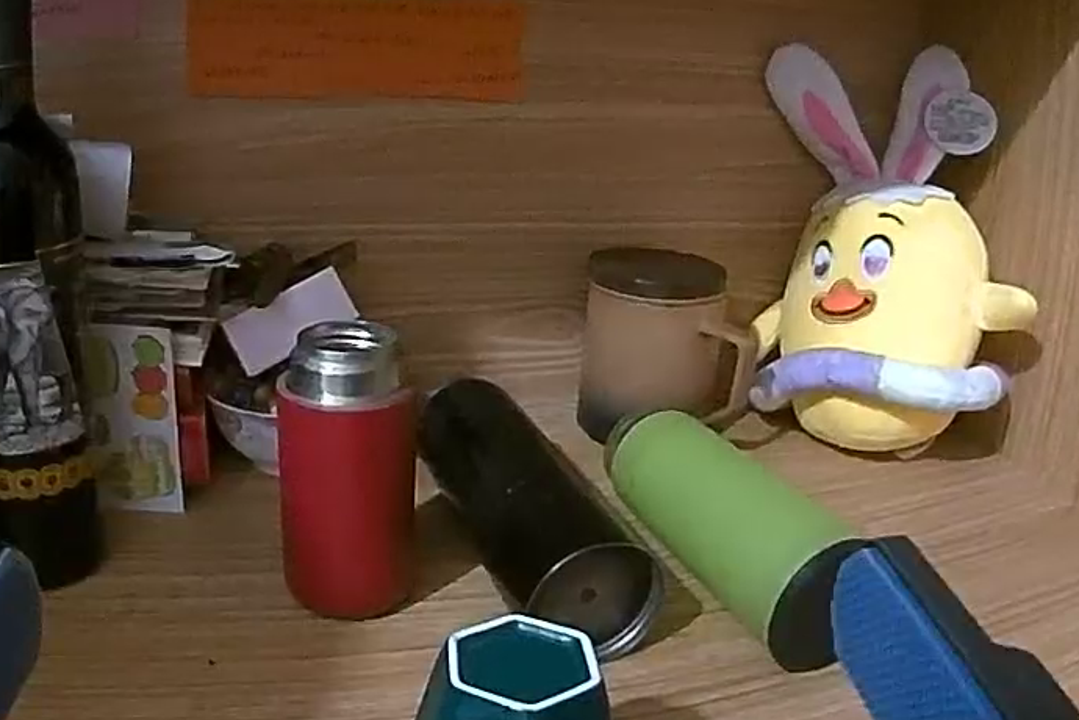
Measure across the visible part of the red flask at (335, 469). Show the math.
Physical size ≈ 5.8 cm
Endpoints: (279, 469), (413, 469)
Size in pixels = 413 − 279 = 134 px
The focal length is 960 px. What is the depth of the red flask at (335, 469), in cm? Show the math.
Distance from the camera = focal length × physical size / size in pixels = 960 × 5.8 / 134 = 41.6 cm
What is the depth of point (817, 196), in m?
0.68
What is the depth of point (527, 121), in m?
0.61
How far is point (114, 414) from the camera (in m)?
0.49
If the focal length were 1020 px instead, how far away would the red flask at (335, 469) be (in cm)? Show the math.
Distance from the camera = focal length × physical size / size in pixels = 1020 × 5.8 / 134 = 44.1 cm
